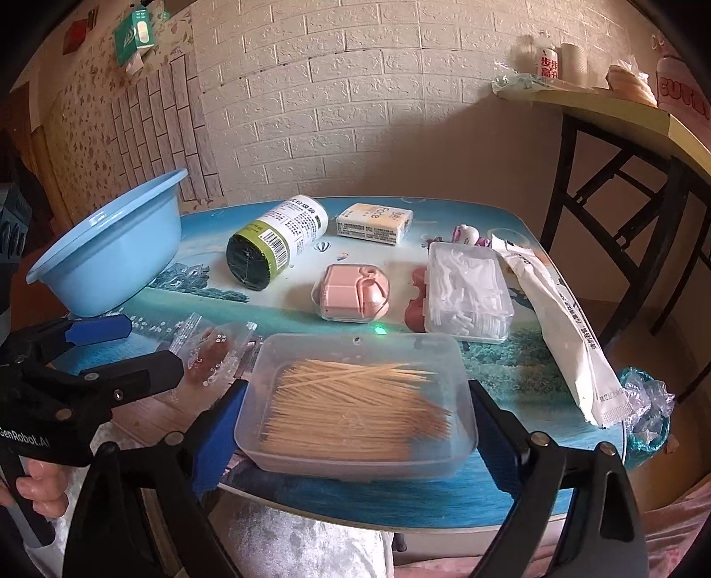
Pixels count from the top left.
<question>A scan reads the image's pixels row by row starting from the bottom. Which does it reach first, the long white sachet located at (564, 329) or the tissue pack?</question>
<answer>the long white sachet</answer>
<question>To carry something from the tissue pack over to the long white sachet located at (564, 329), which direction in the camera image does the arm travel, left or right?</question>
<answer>right</answer>
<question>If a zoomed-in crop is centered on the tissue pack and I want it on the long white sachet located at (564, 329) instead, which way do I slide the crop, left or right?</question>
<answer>right</answer>
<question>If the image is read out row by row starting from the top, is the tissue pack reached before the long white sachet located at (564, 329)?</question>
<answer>yes</answer>
